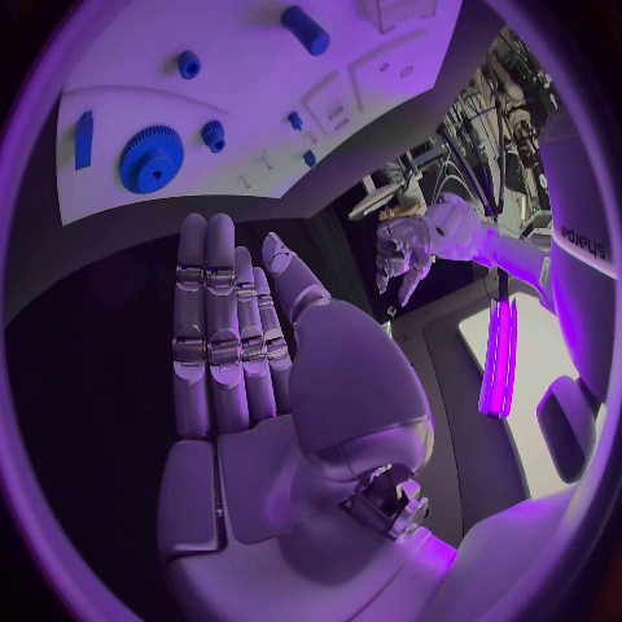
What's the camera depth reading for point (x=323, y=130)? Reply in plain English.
Close to 21.9 cm.
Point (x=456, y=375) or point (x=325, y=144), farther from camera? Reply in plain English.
The more distant is point (x=456, y=375).
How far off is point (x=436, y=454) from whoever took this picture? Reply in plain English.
Looks like 105.3 cm.
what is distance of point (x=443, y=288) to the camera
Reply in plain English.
The depth is 232.5 cm.
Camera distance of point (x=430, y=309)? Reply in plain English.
It's 239.1 cm away.
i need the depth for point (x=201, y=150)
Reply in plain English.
Its depth is about 13.7 cm.
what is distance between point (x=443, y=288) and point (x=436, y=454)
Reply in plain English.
~213.4 cm
